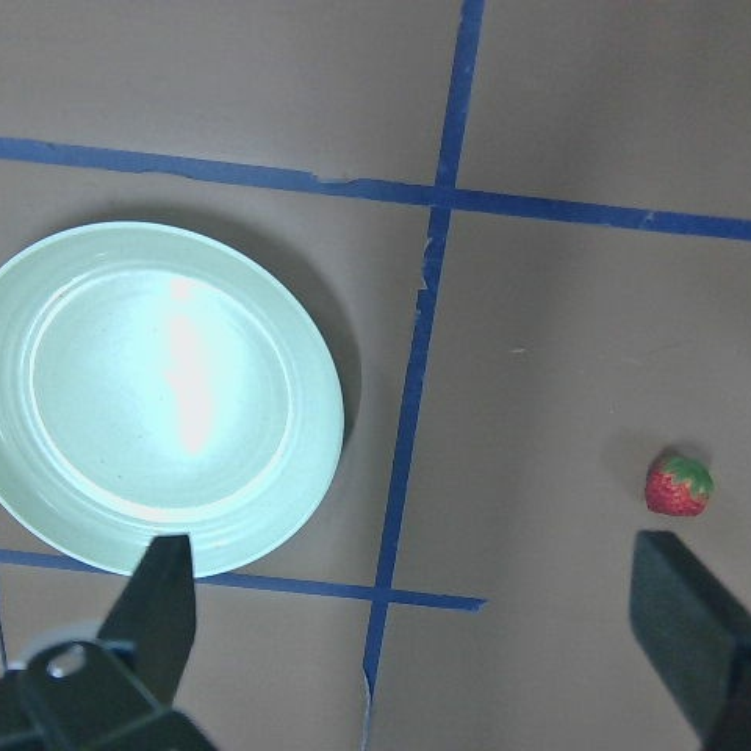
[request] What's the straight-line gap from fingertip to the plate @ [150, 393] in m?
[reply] 0.257m
